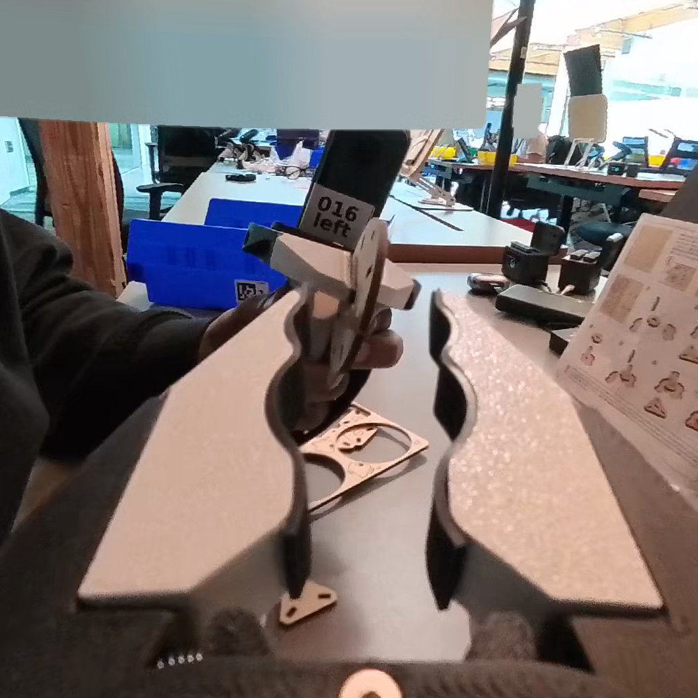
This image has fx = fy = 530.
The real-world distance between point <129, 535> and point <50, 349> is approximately 34.6cm.
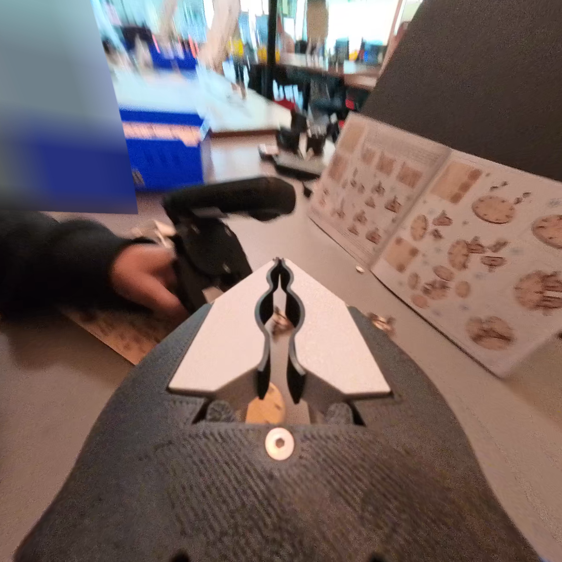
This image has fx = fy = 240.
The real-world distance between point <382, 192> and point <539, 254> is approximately 17.7cm.
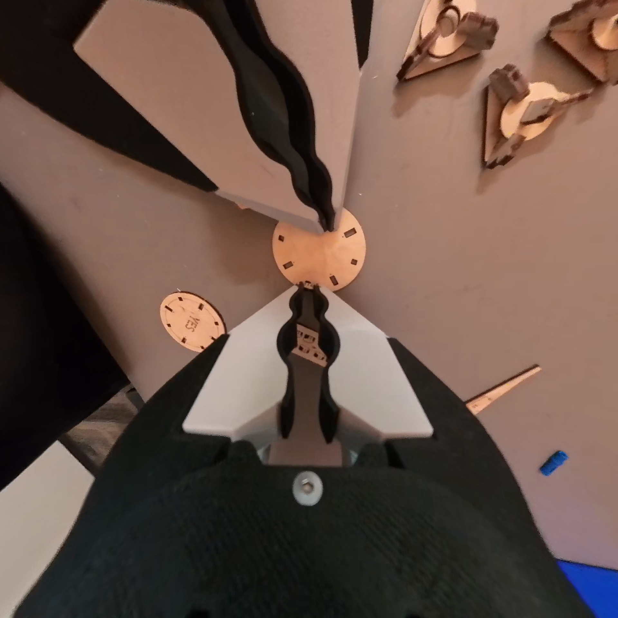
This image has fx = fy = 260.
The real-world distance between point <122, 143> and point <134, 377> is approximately 24.7cm.
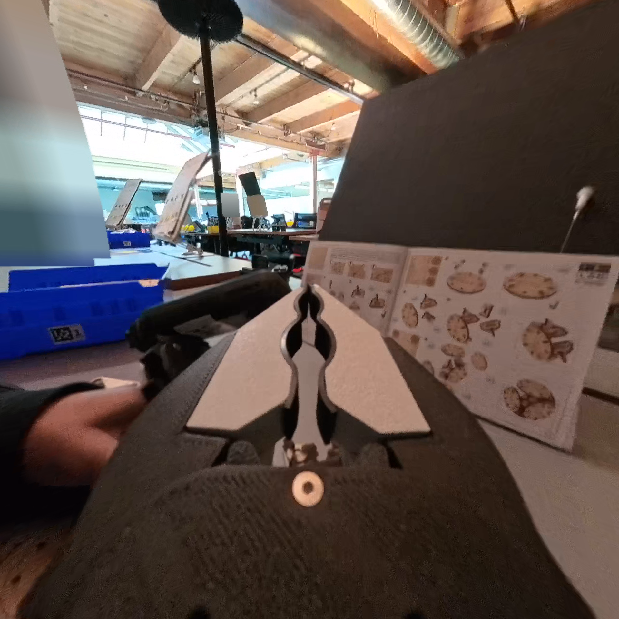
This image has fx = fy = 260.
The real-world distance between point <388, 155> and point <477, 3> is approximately 468.0cm.
